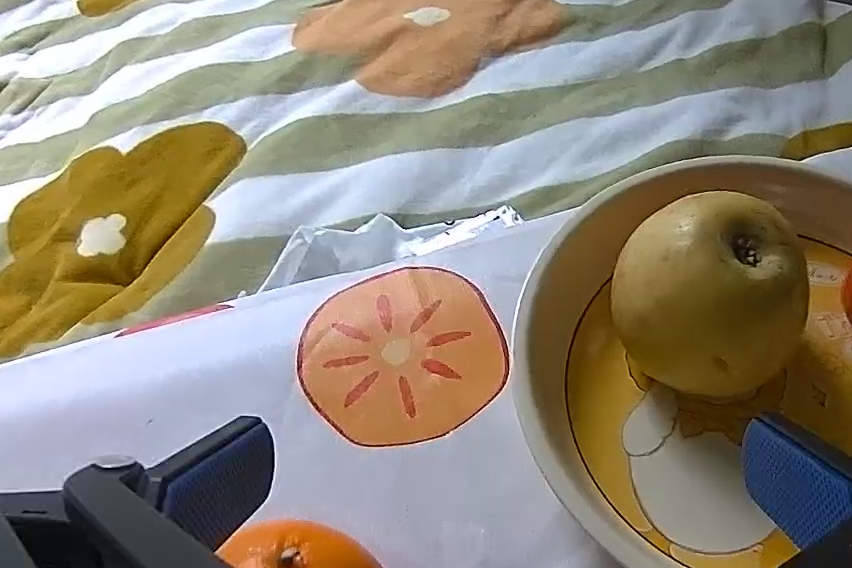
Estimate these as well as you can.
Q1. Swinging the camera right or left: which one points it more at the pear?
A. left
B. right
A1. B

Q2. Turned upside down by a half turn, would the image show the pear in its left half?
A. no
B. yes
A2. B

